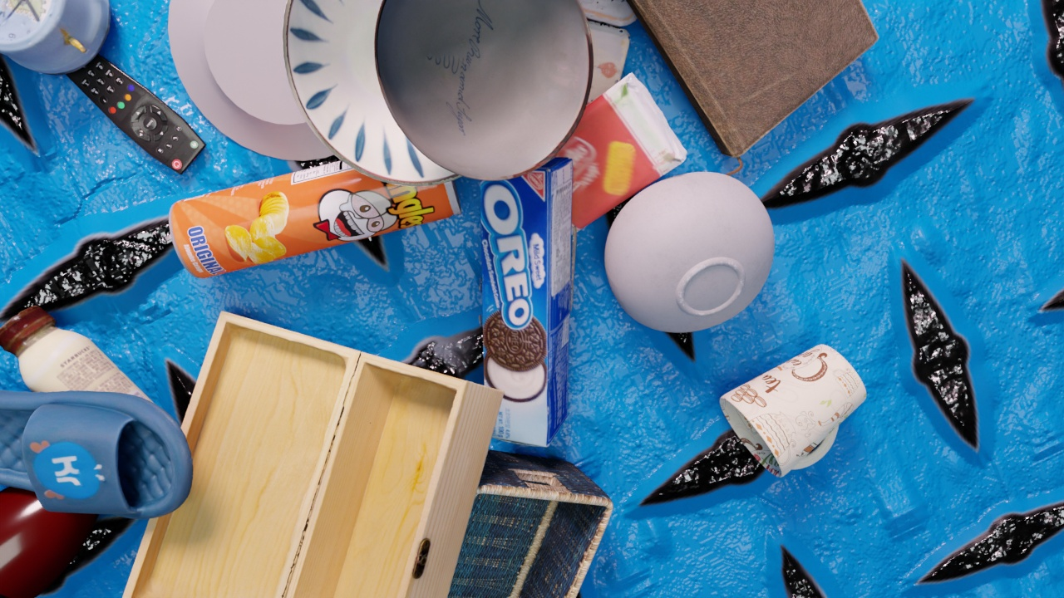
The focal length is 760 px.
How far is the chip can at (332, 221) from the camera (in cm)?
59.3
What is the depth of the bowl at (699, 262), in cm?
59.1
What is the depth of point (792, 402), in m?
0.62
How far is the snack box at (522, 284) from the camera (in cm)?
59.9
